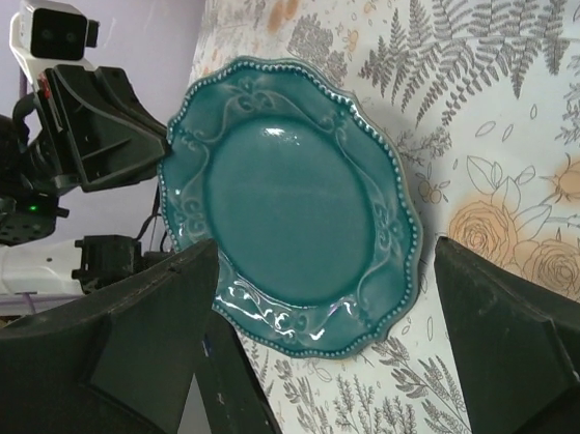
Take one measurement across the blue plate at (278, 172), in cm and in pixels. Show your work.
Physical span ~ 19.2 cm
Opposite edges: (205, 78), (376, 339)
Apparent span = sqrt((376 - 205)**2 + (339 - 78)**2) = 312 px
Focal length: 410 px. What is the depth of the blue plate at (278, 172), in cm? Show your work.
Distance from the camera = focal length * physical span / apparent span = 410 * 19.2 / 312 = 25.2 cm
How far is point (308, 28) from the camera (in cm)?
38.8
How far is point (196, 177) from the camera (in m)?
0.29
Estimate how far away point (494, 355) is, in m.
0.10
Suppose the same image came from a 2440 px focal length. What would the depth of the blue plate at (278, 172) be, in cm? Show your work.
Distance from the camera = focal length * physical span / apparent span = 2440 * 19.2 / 312 = 150.2 cm
